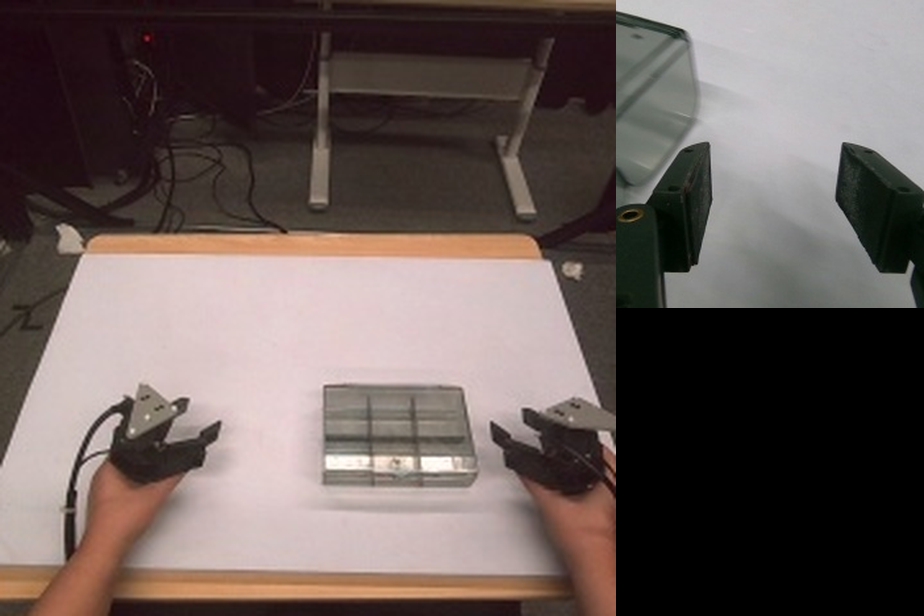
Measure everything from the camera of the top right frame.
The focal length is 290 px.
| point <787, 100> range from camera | 0.168 m |
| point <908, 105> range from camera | 0.172 m |
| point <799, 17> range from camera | 0.223 m |
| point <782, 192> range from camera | 0.132 m |
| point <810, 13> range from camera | 0.227 m |
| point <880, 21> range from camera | 0.226 m |
